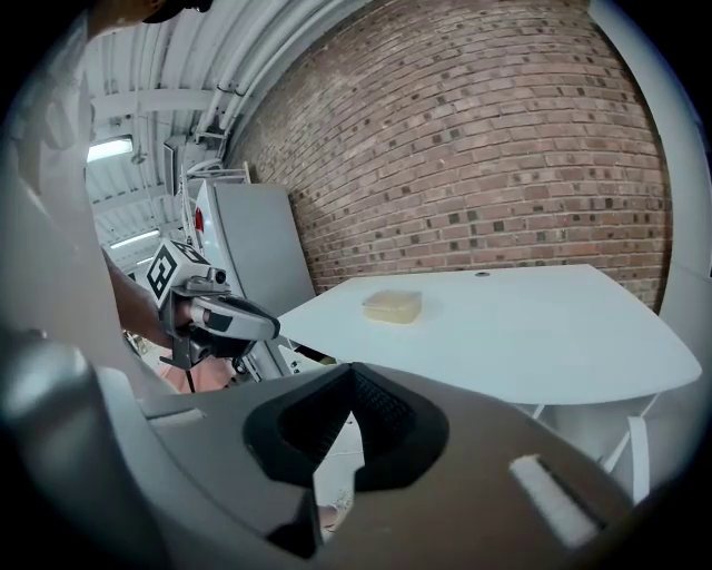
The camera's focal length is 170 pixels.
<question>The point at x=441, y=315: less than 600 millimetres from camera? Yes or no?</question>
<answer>Yes</answer>
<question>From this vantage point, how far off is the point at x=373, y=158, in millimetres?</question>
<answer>~738 millimetres</answer>
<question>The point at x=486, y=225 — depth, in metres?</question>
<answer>~0.569 metres</answer>
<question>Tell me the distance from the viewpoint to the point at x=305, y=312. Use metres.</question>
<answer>~0.706 metres</answer>
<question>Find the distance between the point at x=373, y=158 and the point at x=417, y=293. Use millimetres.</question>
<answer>~721 millimetres</answer>
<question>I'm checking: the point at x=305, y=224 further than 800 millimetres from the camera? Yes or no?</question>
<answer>Yes</answer>
